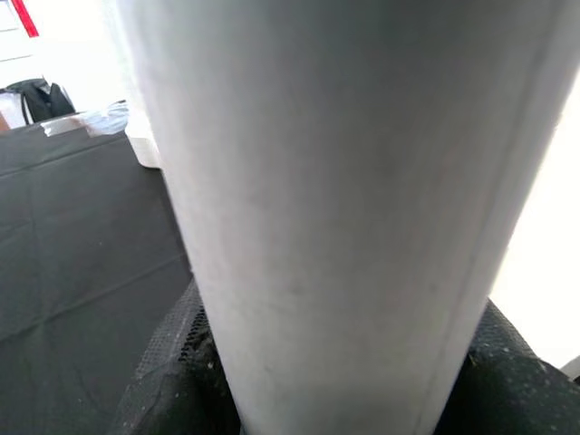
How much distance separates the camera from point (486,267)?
roughly 5.3 centimeters
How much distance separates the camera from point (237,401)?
roughly 6.0 centimeters
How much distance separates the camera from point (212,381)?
roughly 6.1 centimeters
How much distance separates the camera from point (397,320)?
roughly 5.2 centimeters
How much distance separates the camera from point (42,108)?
roughly 87.7 centimeters
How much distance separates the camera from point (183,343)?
roughly 6.2 centimeters
